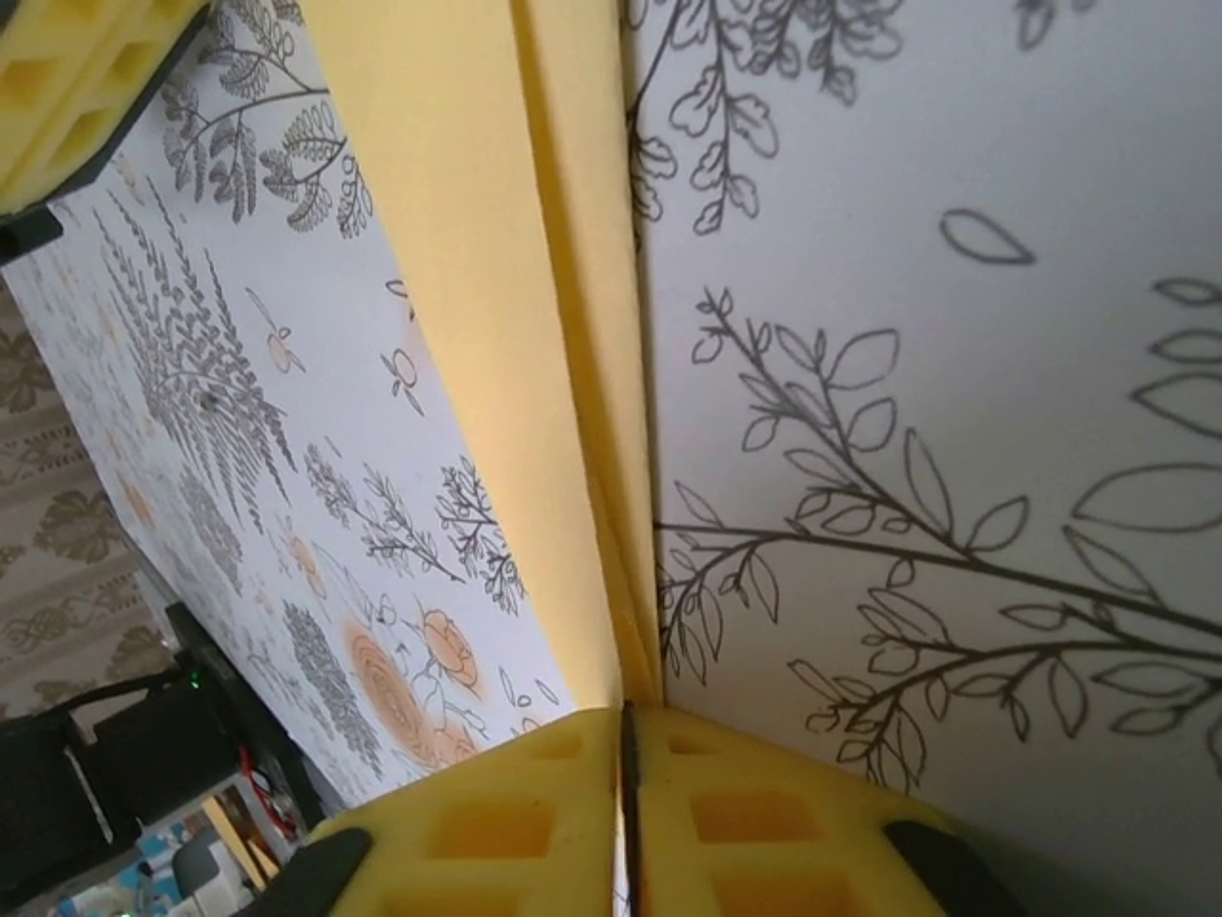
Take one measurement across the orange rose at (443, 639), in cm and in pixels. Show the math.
True size ≈ 1.7 cm
Edge pixels: (424, 614), (477, 684)
Apparent size = √((477 − 424)² + (684 − 614)²) = 88 px
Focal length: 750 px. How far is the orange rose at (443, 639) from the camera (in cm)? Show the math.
Depth = focal length × true size ÷ apparent size = 750 × 1.7 ÷ 88 = 14.5 cm
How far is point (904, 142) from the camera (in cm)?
4.5
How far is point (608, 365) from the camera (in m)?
0.071
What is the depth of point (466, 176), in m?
0.075
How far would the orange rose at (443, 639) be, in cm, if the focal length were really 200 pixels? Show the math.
Depth = focal length × true size ÷ apparent size = 200 × 1.7 ÷ 88 = 3.9 cm
